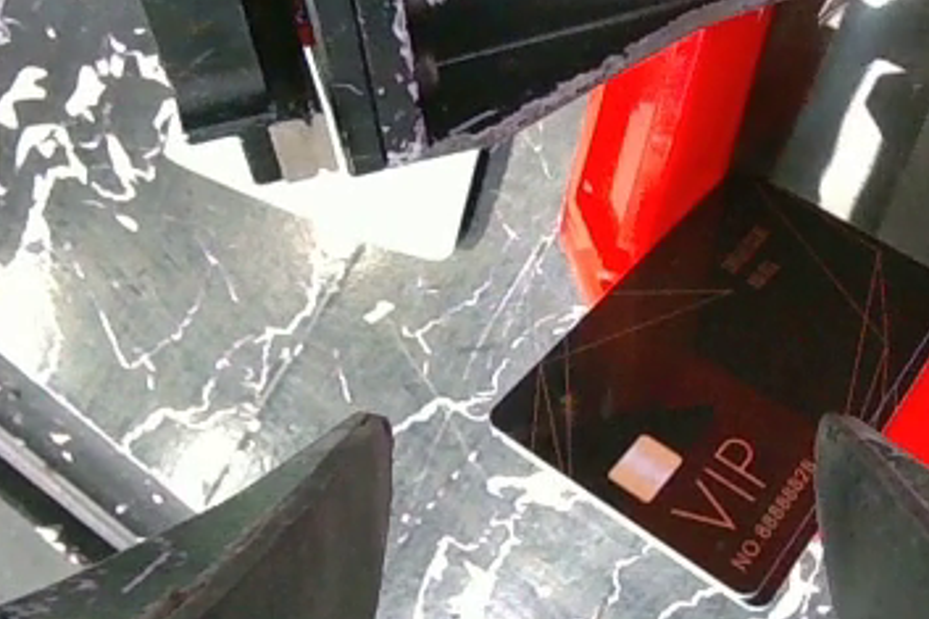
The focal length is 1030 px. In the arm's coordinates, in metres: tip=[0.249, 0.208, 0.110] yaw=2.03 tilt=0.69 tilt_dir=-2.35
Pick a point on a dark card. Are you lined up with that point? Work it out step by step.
Dark card: pixel (769, 320)
Where the gripper would land if lowered vertically: (674, 356)
Error right in the picture ~ 0.017 m
Error up in the picture ~ 0.004 m
Picture right, in the arm's axes = (cos(yaw), sin(yaw)) = (cos(2.03), sin(2.03)) = (-0.443, 0.896)
Picture up, in the arm's axes = (-sin(yaw), cos(yaw)) = (-0.896, -0.443)
Move = error right * picture right + error up * picture up = 0.017 * (-0.443, 0.896) + 0.004 * (-0.896, -0.443) = (-0.011, 0.013) m
Goal = tip + move = (0.249, 0.208) + (-0.011, 0.013) = (0.238, 0.221) m
Length of the move = sqrt((-0.011)**2 + 0.013**2) = 0.017 m
Lined up (within 0.02 m)? 0.017 < 0.02, so yes
